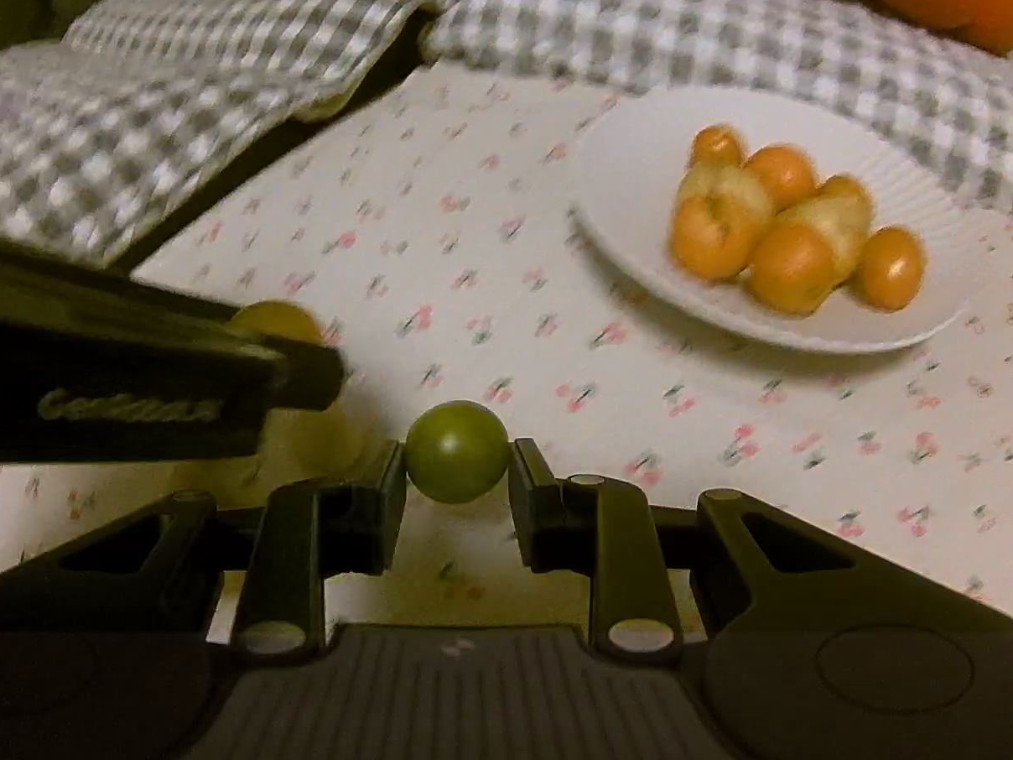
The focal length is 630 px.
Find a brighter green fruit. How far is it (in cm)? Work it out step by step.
Pixel: (459, 451)
Opposite edges: (434, 408), (479, 497)
Span in pixels = sqrt((479 - 434)^2 + (497 - 408)^2) = 100 px
Physical span ≈ 2.3 cm
Depth = focal length * physical span / span in pixels = 630 * 2.3 / 100 = 14.5 cm
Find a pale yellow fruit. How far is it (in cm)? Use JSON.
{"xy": [331, 441], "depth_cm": 24.0}
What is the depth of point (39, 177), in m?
0.314
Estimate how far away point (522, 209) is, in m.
0.339
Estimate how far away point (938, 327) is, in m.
0.194
